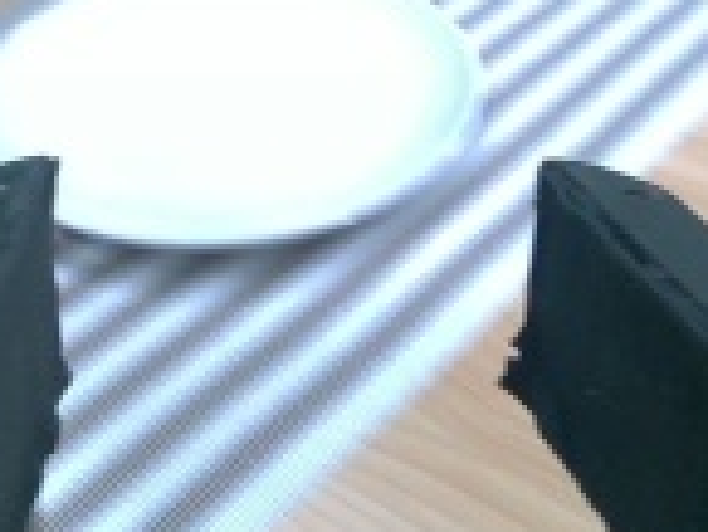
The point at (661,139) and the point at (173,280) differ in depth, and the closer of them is the point at (173,280).
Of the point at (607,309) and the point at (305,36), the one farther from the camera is the point at (305,36).
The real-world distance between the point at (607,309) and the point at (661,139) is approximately 0.34 meters.
